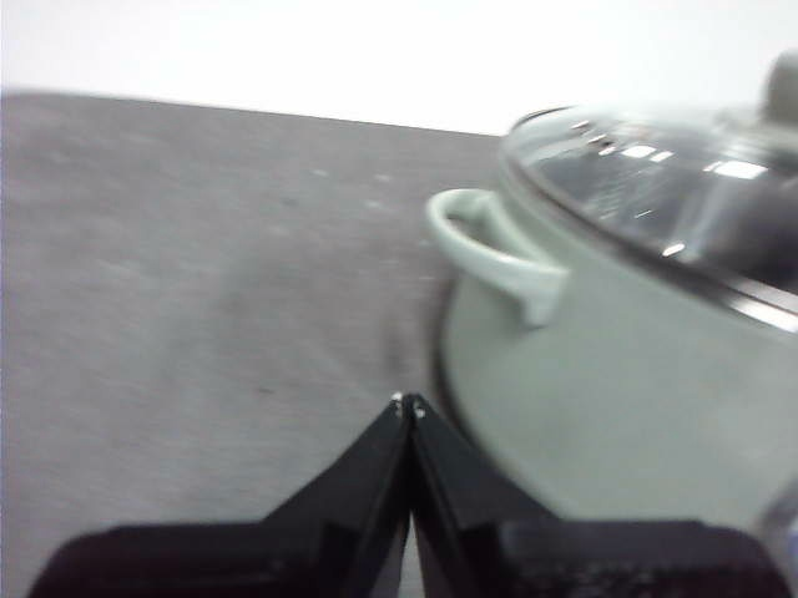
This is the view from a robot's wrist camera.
remaining end effector advance to the pot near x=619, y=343	2.5 inches
fingertip-to-pot lateral offset	right 2.8 inches
